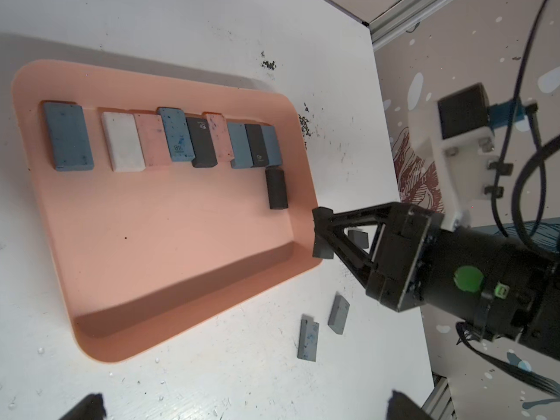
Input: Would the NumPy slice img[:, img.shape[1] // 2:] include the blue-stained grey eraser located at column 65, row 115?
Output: No.
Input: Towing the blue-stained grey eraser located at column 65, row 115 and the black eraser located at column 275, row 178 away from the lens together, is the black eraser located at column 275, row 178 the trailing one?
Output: No.
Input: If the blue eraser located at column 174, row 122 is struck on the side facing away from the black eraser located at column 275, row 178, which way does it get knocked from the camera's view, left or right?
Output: Right.
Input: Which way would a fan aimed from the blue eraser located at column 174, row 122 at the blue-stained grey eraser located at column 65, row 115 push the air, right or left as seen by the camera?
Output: Left.
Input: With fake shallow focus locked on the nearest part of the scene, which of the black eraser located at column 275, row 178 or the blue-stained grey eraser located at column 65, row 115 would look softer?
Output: The black eraser.
